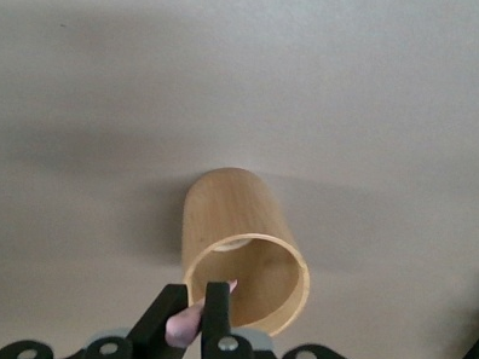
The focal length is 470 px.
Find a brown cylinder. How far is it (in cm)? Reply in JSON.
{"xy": [240, 250], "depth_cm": 37.2}
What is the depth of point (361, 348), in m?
0.460
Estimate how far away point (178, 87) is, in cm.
38.0
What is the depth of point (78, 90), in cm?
37.6
